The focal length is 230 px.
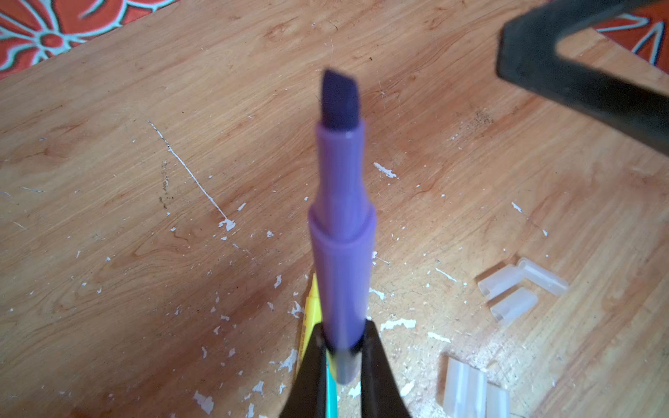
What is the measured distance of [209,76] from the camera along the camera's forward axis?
0.315 m

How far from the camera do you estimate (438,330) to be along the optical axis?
0.677 feet

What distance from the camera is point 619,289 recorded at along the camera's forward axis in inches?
8.46

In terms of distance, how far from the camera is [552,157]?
10.37 inches

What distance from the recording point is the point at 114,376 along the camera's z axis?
198 mm

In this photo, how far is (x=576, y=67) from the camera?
7.1 centimetres

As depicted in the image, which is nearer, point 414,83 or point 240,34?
point 414,83

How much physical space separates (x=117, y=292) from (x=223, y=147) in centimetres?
16.7

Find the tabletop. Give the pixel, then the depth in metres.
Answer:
(145,145), 0.279 metres

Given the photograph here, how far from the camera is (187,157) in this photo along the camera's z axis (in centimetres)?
27.2

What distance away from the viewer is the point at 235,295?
0.718ft

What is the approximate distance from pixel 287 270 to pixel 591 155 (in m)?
0.353

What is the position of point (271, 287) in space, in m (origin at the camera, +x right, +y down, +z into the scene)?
(-0.065, 0.076, 0.221)

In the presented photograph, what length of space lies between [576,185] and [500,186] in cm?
8.1

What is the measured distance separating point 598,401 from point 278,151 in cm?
35.4

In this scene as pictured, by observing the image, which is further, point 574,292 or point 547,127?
point 547,127

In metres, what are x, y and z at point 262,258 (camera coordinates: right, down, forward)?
(-0.076, 0.052, 0.230)

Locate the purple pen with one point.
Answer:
(341, 224)
